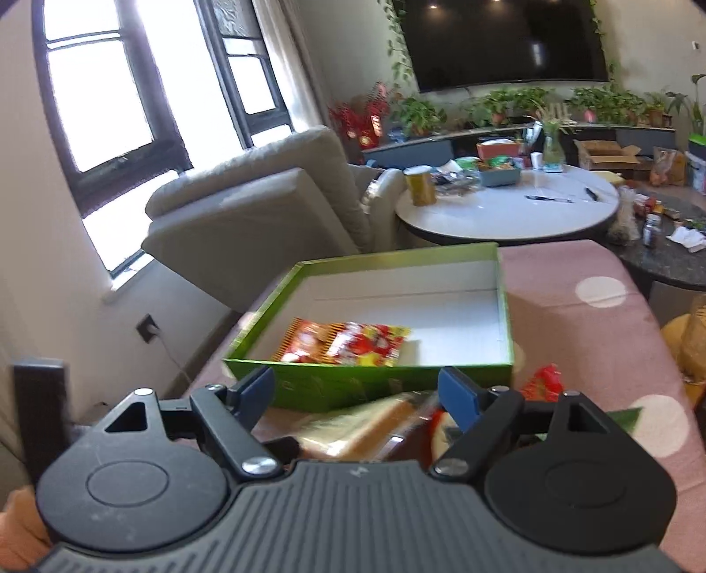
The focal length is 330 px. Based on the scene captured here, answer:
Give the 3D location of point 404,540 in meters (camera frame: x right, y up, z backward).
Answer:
(0.007, -0.037, -0.038)

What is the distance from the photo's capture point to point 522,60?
1.650 meters

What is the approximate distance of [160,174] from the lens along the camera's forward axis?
1159 millimetres

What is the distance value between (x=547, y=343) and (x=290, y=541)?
32.3 centimetres

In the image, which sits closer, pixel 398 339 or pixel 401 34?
pixel 398 339

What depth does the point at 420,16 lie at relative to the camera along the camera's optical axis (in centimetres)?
165.6

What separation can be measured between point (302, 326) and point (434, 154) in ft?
6.884

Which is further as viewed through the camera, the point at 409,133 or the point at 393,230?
the point at 409,133

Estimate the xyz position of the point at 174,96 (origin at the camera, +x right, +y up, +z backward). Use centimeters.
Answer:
(-90.0, 97.7, -122.2)

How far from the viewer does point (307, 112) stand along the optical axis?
2004 millimetres

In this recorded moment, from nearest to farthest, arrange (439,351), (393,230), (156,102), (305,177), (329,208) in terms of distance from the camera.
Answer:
(439,351)
(305,177)
(329,208)
(393,230)
(156,102)

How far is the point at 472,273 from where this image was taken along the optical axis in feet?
1.256

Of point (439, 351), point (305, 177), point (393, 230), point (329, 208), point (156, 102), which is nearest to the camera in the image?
point (439, 351)

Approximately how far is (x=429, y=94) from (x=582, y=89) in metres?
1.167

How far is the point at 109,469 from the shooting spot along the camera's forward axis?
43mm

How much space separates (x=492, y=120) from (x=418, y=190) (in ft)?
4.830

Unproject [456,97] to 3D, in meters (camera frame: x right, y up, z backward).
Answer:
(0.725, 1.422, -1.988)

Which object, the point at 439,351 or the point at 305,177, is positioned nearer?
the point at 439,351

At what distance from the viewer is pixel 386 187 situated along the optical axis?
964 millimetres

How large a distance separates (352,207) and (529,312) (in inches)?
19.75

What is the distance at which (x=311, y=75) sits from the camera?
78.33 inches

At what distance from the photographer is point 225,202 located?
60.8 cm

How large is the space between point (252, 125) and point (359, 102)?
89.8 centimetres
